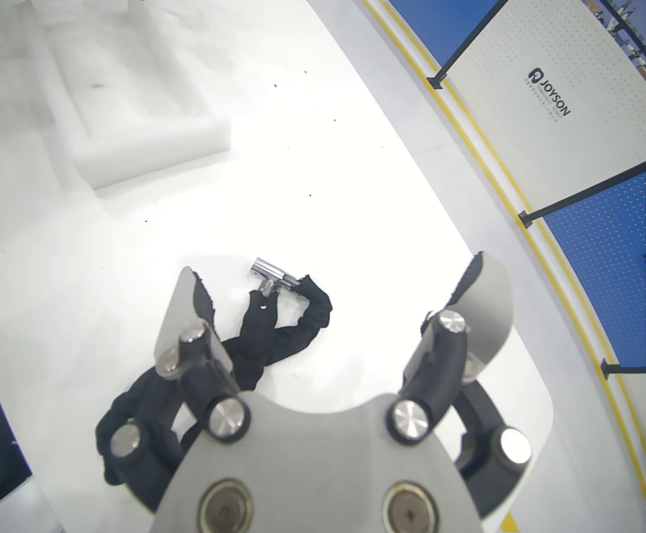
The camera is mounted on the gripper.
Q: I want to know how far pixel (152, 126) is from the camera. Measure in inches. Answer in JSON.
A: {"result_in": 9.1}
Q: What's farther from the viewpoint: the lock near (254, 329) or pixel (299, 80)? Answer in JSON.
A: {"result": "pixel (299, 80)"}
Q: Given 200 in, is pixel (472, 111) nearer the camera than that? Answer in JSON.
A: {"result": true}
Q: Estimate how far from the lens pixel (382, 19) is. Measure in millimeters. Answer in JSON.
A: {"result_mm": 2164}
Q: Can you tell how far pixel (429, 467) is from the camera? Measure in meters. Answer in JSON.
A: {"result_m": 0.050}
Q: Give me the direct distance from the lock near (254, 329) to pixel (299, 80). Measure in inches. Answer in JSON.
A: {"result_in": 15.8}
